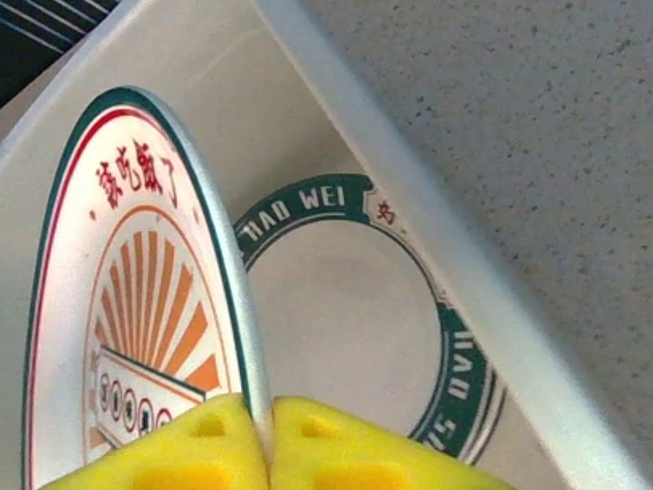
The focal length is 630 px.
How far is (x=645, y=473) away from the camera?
137 millimetres

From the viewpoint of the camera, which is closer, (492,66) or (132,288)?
(132,288)

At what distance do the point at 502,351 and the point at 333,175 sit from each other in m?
0.21

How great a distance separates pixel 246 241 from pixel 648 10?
24.4cm

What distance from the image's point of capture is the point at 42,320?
8.43 inches

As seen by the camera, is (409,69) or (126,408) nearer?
(126,408)

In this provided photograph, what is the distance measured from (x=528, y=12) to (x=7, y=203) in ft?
0.97

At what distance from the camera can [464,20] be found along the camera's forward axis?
37.2cm

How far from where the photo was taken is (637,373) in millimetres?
295

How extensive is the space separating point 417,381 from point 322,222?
99 millimetres

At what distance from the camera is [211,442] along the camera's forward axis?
7.6cm

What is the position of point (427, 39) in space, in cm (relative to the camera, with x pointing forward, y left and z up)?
(38.2, -6.1, 12.5)

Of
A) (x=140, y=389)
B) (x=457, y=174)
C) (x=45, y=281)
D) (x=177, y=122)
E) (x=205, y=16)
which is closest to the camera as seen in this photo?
(x=177, y=122)

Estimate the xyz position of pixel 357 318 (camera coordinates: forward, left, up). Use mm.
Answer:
(333, -15, -38)

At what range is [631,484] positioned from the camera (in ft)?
0.43

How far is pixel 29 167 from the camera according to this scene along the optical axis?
293 mm

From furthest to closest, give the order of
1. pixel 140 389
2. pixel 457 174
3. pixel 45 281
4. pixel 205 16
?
pixel 457 174, pixel 205 16, pixel 45 281, pixel 140 389

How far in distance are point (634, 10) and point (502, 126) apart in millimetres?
84

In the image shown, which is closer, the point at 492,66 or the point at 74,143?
the point at 74,143

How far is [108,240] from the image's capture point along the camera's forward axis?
7.19 inches

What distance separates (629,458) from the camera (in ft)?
0.45

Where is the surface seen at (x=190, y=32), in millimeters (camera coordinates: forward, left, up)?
(266, 60, 93)

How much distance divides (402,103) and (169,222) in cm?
26.5
